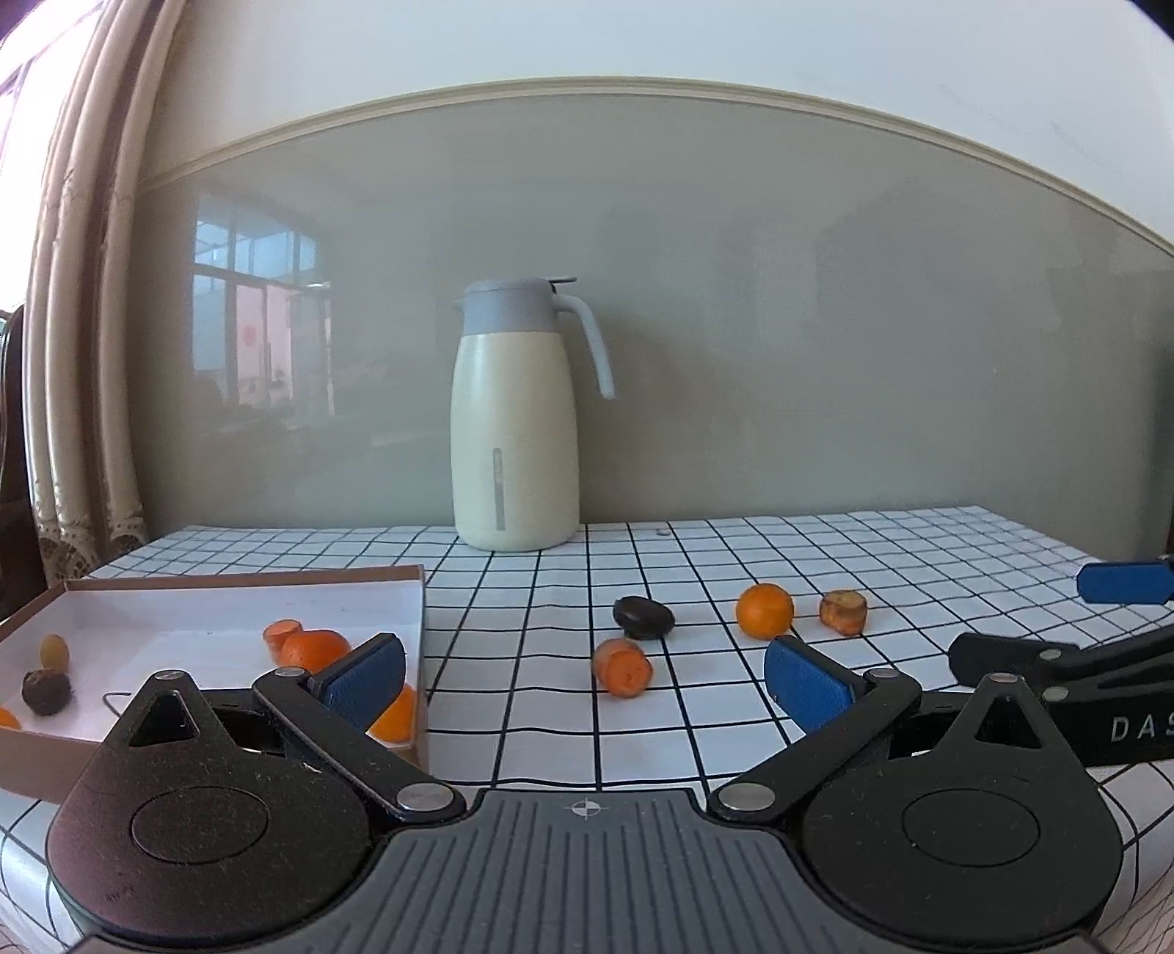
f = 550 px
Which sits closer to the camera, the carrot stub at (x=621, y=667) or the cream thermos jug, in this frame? the carrot stub
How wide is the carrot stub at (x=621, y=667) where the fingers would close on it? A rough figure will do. 3 centimetres
